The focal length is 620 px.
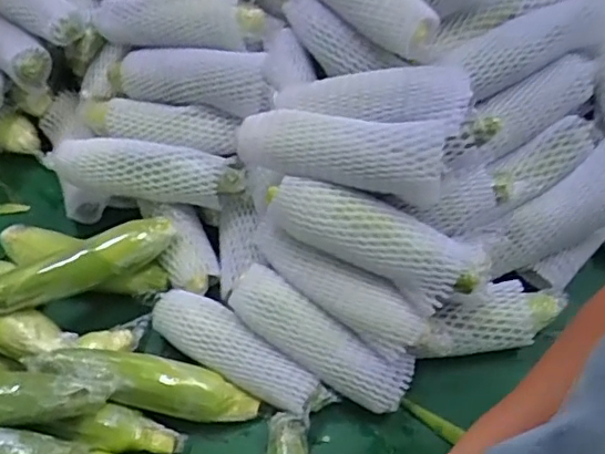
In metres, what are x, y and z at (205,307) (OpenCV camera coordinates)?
(-0.114, 0.095, 0.730)

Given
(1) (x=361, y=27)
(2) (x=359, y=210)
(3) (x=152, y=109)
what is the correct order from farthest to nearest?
1. (3) (x=152, y=109)
2. (1) (x=361, y=27)
3. (2) (x=359, y=210)

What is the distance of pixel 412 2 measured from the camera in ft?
2.250

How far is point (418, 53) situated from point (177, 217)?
1.161 ft

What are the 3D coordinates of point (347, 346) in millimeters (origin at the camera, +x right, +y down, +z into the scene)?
(49, 130, 679)

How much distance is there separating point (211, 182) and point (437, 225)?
11.10 inches

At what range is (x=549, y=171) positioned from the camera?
0.695 meters

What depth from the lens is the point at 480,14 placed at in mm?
721

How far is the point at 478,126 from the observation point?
0.644 m

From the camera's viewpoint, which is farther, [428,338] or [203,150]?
[203,150]

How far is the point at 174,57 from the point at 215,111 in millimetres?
88

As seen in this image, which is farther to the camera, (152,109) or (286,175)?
(152,109)

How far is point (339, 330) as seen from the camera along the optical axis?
2.237 feet

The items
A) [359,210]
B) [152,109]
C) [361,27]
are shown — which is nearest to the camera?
[359,210]

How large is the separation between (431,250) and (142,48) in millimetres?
475

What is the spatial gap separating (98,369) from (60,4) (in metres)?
0.494

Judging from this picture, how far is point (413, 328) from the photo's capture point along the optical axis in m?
0.654

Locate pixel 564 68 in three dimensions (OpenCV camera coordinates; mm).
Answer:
(294, -178, 696)

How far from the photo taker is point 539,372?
18.44 inches

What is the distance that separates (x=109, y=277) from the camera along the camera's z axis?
2.424ft

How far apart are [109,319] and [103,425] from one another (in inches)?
5.83

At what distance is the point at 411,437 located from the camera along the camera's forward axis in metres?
0.699

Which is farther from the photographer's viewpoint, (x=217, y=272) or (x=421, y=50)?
(x=217, y=272)
